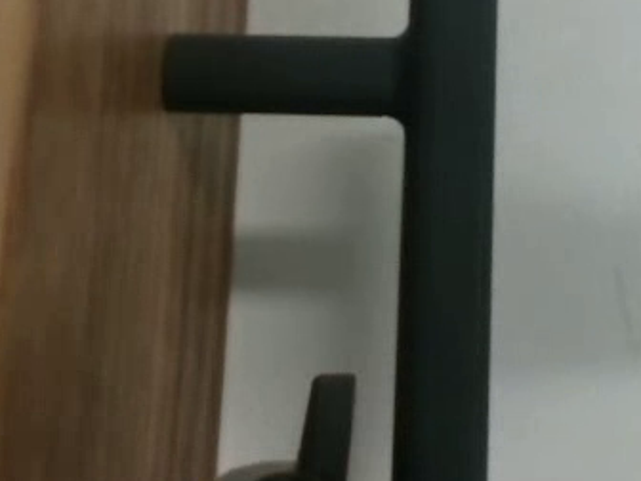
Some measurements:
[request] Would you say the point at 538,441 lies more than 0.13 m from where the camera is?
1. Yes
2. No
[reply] 1
